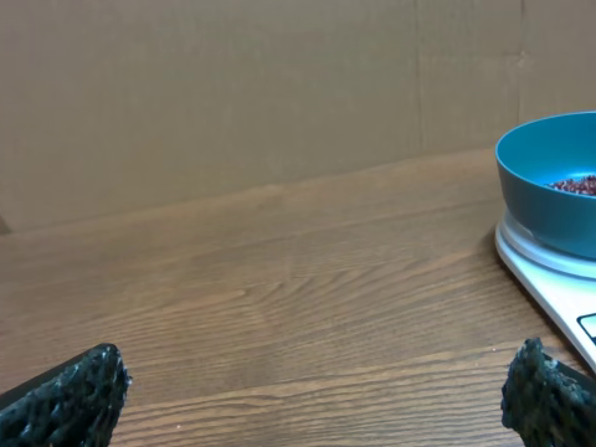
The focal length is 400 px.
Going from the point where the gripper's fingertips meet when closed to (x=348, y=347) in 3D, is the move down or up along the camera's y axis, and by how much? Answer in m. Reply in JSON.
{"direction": "down", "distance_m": 0.062}

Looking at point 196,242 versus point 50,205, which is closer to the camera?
point 196,242

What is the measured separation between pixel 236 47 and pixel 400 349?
0.430 meters

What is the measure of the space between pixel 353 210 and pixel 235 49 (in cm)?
26.3

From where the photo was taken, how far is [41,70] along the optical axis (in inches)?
21.38

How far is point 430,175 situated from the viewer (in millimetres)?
532

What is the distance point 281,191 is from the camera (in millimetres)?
581

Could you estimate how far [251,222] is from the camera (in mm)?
520

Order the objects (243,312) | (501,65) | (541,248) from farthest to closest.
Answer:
(501,65) → (243,312) → (541,248)

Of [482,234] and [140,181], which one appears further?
[140,181]

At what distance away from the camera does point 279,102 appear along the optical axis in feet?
1.856

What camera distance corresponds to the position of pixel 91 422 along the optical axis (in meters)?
0.085

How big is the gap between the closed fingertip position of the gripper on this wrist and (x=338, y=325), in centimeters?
24.5

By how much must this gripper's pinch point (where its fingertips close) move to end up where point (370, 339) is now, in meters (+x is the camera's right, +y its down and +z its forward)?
(0.052, 0.057, 0.218)

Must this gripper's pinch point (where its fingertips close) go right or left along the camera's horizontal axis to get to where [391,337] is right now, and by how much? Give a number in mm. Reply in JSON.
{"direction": "right", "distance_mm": 68}

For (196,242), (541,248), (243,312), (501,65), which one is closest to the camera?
(541,248)

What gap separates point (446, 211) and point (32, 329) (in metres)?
0.452

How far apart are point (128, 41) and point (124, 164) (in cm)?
17.0

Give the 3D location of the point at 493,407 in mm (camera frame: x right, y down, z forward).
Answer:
(123, 116, 244)

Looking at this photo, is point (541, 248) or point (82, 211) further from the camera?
point (82, 211)

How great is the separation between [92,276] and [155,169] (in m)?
0.191

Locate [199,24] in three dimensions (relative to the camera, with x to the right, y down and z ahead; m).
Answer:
(-0.125, -0.253, 0.519)

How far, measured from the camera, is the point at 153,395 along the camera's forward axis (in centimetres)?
31.3

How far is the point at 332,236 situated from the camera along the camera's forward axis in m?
0.452

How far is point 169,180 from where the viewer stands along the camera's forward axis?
0.619 metres

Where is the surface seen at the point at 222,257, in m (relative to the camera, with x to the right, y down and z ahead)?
(-0.084, 0.039, 0.463)

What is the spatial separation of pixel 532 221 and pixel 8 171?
26.82 inches
